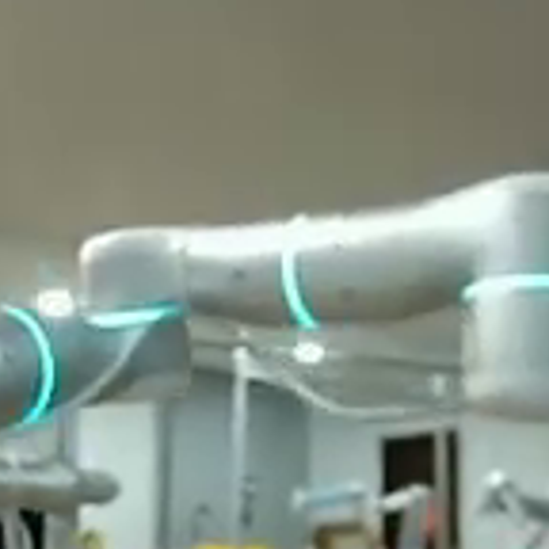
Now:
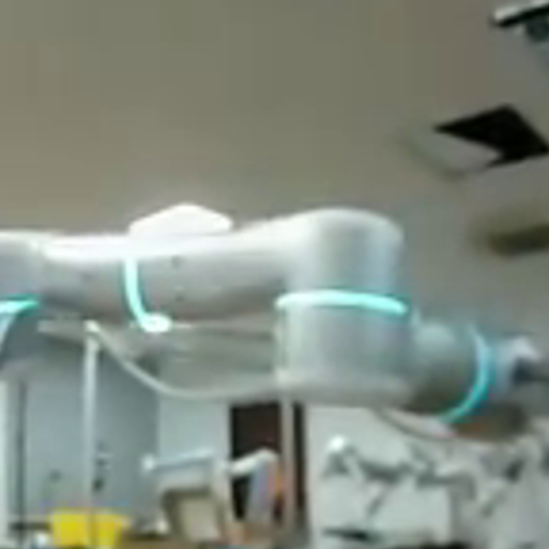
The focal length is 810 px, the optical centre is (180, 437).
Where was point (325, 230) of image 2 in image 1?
[522, 199]
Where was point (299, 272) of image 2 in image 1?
[491, 253]
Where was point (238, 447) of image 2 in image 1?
[390, 482]
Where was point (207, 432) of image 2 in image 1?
[360, 465]
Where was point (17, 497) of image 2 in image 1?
[161, 530]
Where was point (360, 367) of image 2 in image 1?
out of view
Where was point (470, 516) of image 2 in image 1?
out of view
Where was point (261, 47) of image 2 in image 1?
[407, 54]
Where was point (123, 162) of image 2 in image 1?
[269, 181]
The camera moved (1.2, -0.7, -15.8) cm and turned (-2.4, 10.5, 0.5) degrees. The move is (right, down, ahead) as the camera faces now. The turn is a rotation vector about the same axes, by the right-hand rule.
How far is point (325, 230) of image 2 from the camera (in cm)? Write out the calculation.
Same point in image 1: (522, 199)
Lens distortion: too large to triangulate
Estimated depth ≈ 72.2 cm
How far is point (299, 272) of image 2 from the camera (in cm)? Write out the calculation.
Same point in image 1: (491, 253)
Lens distortion: too large to triangulate
Estimated depth ≈ 73.1 cm
